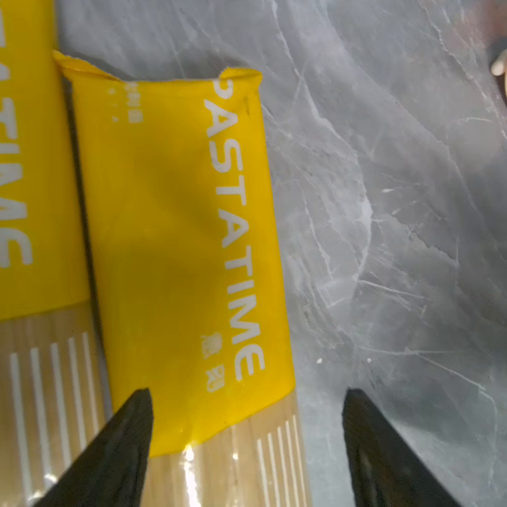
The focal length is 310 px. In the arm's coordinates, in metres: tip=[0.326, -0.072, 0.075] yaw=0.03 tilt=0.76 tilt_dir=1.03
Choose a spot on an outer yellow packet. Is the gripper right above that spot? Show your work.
Outer yellow packet: pixel (178, 256)
Going straight down, the gripper lands at: (205, 376)
Gap right in the image ≈ -0.013 m
Gap up in the image ≈ 0.045 m
Image right, in the arm's axes = (cos(yaw), sin(yaw)) = (cos(0.03), sin(0.03)) = (1.000, 0.030)
Image up, in the arm's axes = (-sin(yaw), cos(yaw)) = (-0.030, 1.000)
Move = gap right × image right + gap up × image up = -0.013 × (1.000, 0.030) + 0.045 × (-0.030, 1.000) = (-0.014, 0.045) m
New position = tip + move = (0.326, -0.072) + (-0.014, 0.045) = (0.312, -0.027) m
Length of the move = √((-0.014)² + 0.045²) = 0.047 m
Lined up (within 0.02 m)? 0.047 ≥ 0.02, so no
